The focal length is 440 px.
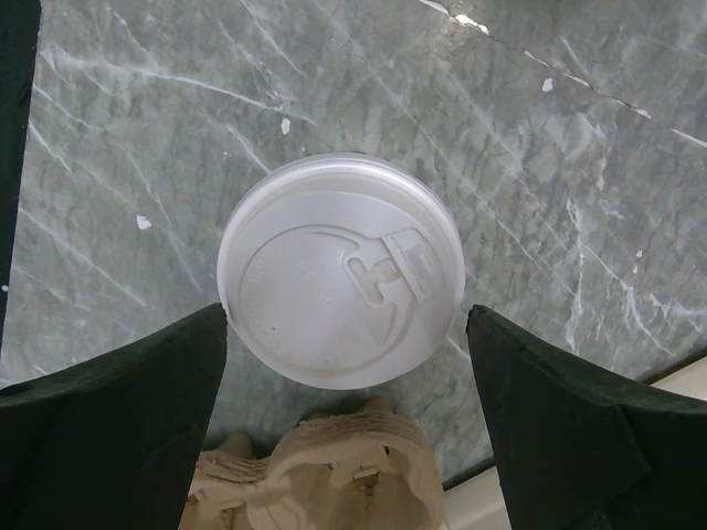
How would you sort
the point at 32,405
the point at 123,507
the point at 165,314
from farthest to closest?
the point at 165,314
the point at 123,507
the point at 32,405

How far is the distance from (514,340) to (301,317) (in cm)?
7.4

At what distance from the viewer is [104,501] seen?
0.264ft

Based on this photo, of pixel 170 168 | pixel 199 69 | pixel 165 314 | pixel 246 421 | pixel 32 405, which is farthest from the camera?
pixel 246 421

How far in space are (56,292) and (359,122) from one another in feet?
0.739

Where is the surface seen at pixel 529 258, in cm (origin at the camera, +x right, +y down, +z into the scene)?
(10.4, -0.2, 27.0)

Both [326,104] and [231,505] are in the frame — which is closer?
[326,104]

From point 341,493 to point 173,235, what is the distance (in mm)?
217

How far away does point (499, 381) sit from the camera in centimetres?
11.5

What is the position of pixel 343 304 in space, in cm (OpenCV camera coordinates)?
(-0.7, 1.5, 15.1)

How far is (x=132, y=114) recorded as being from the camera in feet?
0.781

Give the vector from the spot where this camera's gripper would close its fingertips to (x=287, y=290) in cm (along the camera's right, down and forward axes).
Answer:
(-2.0, -0.9, 0.1)

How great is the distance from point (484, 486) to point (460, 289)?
0.239m

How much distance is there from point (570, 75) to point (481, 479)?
0.924ft

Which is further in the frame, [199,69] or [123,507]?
[199,69]

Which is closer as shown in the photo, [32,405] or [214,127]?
[32,405]

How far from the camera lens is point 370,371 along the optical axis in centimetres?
16.3

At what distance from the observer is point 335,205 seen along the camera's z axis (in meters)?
0.135

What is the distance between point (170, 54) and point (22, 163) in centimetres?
11.4

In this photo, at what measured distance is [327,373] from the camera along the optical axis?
0.162 m

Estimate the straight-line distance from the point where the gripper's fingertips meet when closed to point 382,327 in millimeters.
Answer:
15

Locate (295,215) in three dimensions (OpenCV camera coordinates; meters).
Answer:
(-0.021, -0.015, 0.139)

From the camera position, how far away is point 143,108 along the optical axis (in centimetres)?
23.7

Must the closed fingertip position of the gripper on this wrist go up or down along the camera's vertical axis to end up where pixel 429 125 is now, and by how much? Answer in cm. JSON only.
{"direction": "up", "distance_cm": 9.4}

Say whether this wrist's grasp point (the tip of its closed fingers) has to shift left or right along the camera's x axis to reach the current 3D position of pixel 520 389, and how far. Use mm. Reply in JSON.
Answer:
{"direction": "right", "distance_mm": 42}

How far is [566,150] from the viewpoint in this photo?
0.799ft

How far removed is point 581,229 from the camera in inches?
10.30
